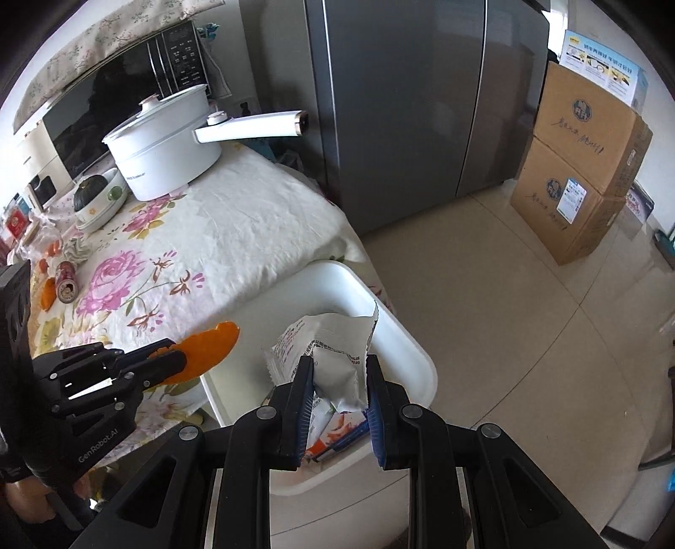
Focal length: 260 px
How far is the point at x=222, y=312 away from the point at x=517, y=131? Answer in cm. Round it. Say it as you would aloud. One hundred one centimetres
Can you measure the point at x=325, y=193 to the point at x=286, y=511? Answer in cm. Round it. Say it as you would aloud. Seventy centimetres
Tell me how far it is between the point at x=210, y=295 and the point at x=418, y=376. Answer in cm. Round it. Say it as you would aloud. Twenty-four centimetres
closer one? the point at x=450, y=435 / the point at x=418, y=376 The point at x=450, y=435
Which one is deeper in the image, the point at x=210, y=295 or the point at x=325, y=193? The point at x=325, y=193
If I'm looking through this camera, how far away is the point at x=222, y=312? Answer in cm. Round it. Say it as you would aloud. Twenty-five centimetres
